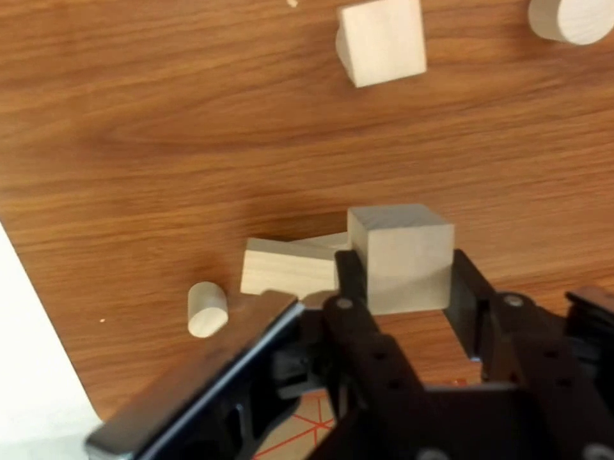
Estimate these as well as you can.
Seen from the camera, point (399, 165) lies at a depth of 26.2 centimeters.
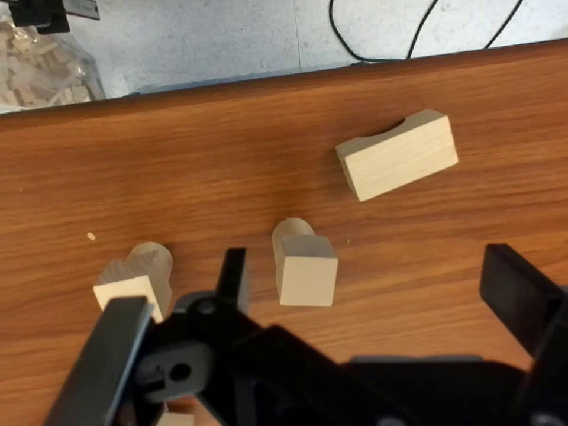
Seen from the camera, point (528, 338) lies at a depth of 13.1 centimeters.
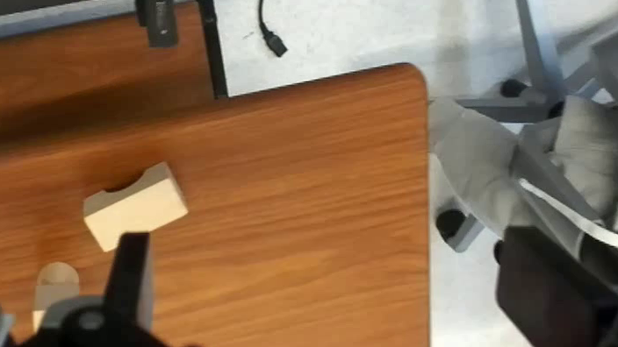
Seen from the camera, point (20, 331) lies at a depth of 43.9 centimeters.
